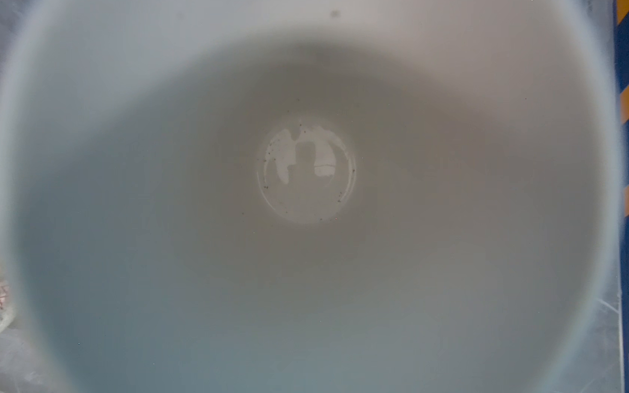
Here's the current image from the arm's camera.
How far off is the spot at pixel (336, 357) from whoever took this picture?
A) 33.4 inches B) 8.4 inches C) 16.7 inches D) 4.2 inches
D
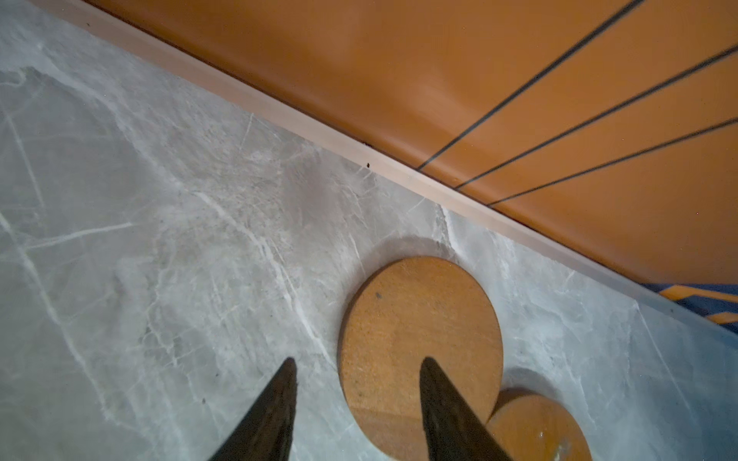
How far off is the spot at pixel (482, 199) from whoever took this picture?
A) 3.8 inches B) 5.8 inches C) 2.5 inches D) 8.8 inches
D
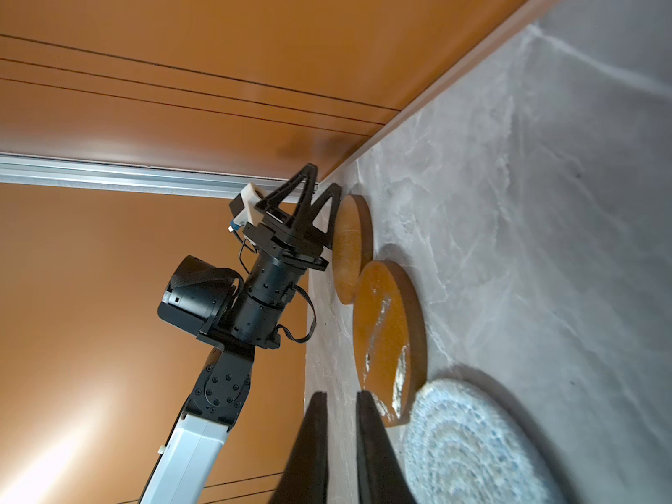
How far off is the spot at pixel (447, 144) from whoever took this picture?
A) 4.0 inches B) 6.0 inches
B
